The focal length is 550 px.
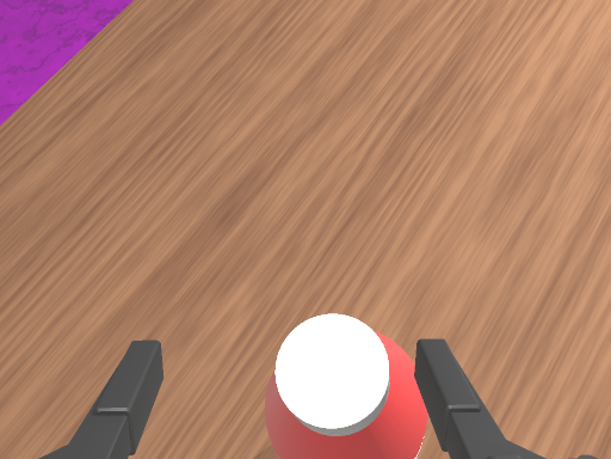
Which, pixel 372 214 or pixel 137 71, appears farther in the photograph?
pixel 137 71

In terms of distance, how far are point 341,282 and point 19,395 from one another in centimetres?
19.5

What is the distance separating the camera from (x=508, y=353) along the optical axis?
0.29 m

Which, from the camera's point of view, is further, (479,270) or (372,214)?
(372,214)

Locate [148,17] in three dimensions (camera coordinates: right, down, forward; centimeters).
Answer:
(-13.0, -17.5, 45.7)

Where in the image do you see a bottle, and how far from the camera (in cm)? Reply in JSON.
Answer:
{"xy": [344, 395], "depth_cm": 14.1}

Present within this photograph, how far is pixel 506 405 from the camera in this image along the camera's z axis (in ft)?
0.91

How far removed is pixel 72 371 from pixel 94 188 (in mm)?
126

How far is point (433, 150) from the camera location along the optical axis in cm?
35.6

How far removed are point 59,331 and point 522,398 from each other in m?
0.26

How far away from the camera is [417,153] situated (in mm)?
356

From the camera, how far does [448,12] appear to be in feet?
1.35

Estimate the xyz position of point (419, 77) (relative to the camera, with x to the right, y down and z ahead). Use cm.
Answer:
(8.0, -10.7, 38.7)

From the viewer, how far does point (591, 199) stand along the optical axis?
324 mm

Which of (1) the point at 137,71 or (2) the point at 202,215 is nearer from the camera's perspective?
(2) the point at 202,215

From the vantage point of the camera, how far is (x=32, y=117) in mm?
420

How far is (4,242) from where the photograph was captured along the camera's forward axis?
0.37 metres

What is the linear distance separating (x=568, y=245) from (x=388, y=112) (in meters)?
0.14
